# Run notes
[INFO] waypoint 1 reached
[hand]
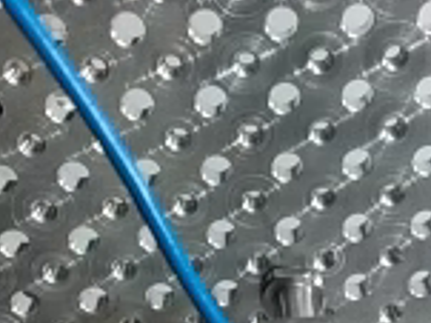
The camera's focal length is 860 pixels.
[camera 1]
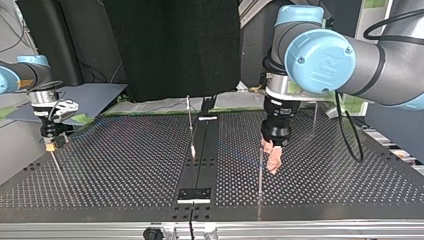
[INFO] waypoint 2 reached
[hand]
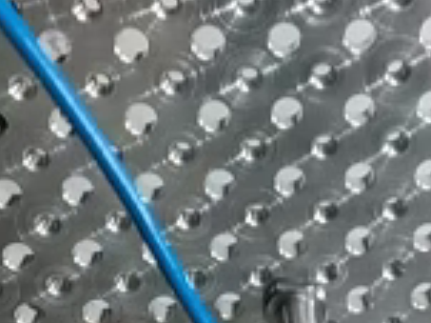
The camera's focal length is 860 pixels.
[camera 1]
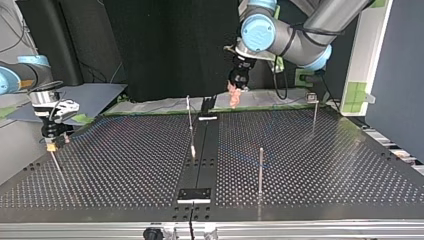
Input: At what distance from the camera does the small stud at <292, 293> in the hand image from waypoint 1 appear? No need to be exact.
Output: Around 25 cm.
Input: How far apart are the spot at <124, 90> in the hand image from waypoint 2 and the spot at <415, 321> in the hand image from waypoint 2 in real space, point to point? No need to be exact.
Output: roughly 11 cm
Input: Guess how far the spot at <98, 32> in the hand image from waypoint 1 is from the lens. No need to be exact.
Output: 23 cm from the camera.
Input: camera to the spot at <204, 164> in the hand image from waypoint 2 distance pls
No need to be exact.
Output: I'd estimate 24 cm.
